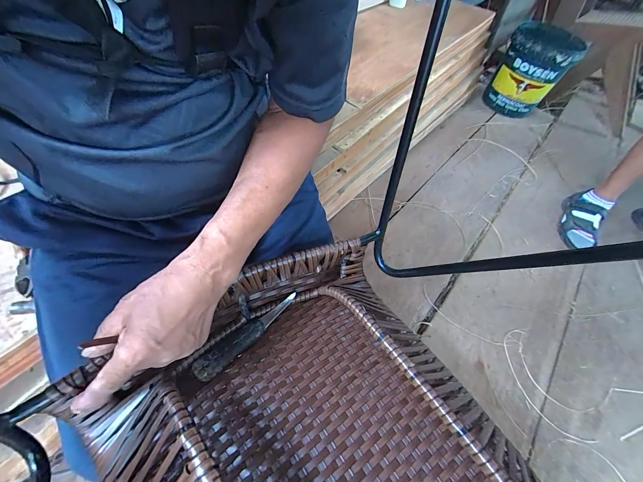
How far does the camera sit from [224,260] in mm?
269

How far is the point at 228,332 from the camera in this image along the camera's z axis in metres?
0.357

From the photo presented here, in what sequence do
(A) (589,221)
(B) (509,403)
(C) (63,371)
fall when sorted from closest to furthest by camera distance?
1. (C) (63,371)
2. (B) (509,403)
3. (A) (589,221)

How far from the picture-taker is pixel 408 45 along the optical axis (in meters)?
1.282

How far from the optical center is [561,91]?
150.7 cm

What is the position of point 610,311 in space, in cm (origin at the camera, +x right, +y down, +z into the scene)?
(88.1, 21.5, 86.1)

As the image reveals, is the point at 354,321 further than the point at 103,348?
Yes

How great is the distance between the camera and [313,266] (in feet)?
1.286

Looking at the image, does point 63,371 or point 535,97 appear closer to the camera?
point 63,371

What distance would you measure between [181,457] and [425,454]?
234 millimetres

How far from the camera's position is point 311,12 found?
0.716 ft

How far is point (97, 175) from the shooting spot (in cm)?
25.3

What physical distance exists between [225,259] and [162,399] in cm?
14.3

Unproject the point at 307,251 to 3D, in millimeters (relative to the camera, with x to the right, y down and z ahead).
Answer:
(-19, 14, 380)

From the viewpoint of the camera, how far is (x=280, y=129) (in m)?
0.299

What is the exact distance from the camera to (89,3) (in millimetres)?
178

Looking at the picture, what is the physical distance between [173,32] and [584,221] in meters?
1.299

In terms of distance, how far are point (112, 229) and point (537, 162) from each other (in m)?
1.545

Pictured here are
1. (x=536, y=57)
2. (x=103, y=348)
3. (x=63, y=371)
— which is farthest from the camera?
(x=536, y=57)

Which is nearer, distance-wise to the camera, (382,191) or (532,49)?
(382,191)

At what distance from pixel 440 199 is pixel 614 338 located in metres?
0.640

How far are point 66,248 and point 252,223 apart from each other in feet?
0.669

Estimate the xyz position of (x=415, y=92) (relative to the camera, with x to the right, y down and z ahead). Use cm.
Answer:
(10.0, -15.7, 29.9)
